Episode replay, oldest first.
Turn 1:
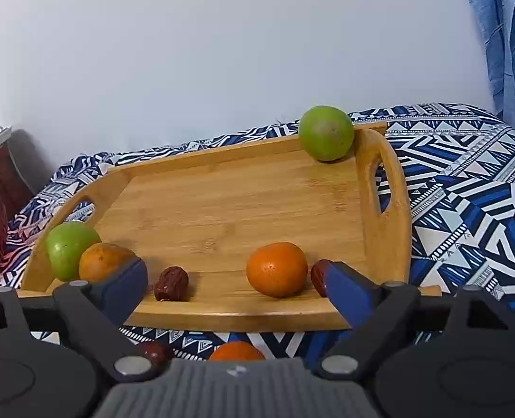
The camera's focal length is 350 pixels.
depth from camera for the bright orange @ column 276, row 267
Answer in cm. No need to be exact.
Roughly 22 cm.
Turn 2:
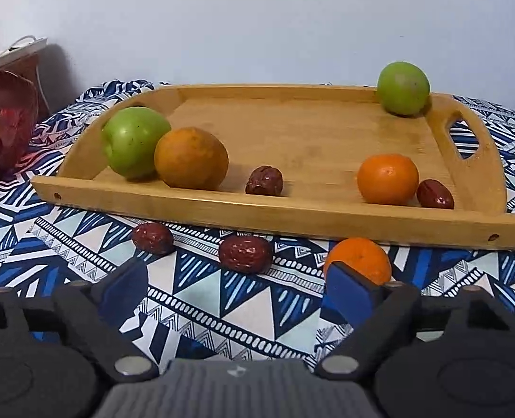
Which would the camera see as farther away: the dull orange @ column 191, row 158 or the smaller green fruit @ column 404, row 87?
The smaller green fruit.
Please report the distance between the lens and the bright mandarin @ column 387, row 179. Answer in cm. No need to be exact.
Roughly 21 cm.
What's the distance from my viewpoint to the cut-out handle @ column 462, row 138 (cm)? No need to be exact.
Roughly 33 cm.
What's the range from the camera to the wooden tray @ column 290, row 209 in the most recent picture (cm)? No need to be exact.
Roughly 21 cm.
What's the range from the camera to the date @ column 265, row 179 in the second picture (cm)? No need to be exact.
Roughly 23 cm.
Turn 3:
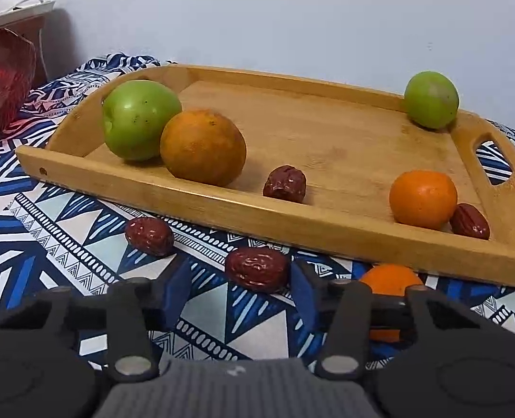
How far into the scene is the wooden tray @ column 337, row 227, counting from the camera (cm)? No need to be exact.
Roughly 17 cm.
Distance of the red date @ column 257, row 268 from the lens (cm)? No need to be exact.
Roughly 16 cm.
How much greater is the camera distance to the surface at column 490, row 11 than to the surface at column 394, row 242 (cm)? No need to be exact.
Roughly 23 cm.
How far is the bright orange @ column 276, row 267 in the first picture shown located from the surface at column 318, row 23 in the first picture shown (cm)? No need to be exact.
Roughly 42 cm.
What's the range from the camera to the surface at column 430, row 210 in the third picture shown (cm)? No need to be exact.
Roughly 18 cm.
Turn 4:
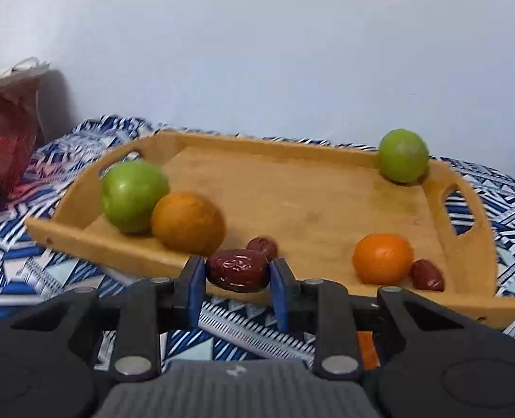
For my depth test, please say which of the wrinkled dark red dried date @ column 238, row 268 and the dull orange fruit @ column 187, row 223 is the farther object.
The dull orange fruit.
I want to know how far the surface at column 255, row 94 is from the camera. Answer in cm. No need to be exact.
Roughly 58 cm.
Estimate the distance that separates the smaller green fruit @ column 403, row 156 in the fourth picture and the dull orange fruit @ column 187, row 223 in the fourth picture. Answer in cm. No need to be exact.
Roughly 24 cm.
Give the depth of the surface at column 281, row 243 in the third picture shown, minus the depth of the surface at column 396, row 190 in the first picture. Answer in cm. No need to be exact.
-5 cm.
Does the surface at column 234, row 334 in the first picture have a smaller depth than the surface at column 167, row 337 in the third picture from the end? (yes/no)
No.
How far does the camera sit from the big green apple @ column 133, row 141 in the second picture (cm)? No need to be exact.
Roughly 25 cm.
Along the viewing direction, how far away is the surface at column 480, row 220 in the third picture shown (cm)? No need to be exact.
Roughly 18 cm.
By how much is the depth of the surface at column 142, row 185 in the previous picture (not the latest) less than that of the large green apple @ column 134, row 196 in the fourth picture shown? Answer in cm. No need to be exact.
5 cm.
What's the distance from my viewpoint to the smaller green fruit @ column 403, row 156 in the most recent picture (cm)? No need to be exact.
Roughly 35 cm.
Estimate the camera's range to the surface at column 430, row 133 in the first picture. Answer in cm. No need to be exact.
Roughly 40 cm.
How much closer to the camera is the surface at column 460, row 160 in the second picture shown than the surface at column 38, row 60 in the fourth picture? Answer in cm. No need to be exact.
37 cm.
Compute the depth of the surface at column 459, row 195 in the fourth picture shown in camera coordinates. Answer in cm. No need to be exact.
Roughly 37 cm.
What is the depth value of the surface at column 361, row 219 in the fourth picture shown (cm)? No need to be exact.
Roughly 31 cm.
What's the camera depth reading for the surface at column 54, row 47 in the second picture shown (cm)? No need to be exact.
Roughly 62 cm.
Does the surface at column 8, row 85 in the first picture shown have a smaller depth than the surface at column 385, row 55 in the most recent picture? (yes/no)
No.
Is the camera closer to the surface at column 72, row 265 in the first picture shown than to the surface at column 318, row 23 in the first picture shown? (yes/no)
Yes.
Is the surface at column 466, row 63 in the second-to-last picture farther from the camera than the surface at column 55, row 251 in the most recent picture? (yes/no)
Yes.
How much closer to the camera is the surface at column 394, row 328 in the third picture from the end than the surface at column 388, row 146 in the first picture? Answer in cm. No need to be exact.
23 cm.
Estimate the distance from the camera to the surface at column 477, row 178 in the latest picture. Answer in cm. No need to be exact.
Roughly 44 cm.
